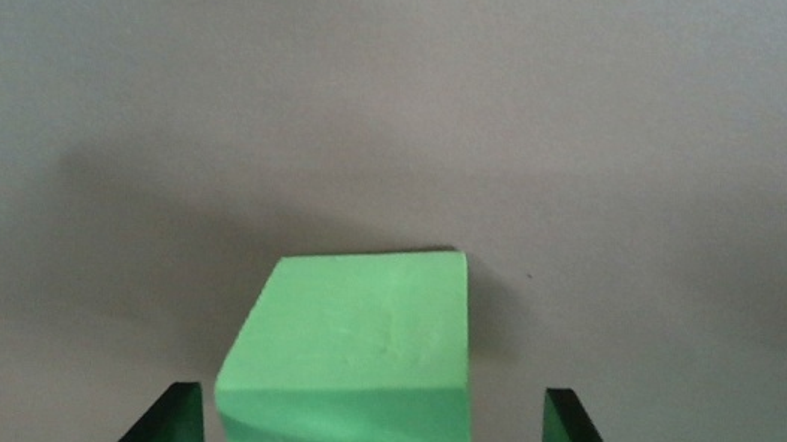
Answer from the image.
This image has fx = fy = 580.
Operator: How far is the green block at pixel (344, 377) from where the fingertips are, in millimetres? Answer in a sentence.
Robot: Measured from the fingertips, the green block at pixel (344, 377) is 43 millimetres away.
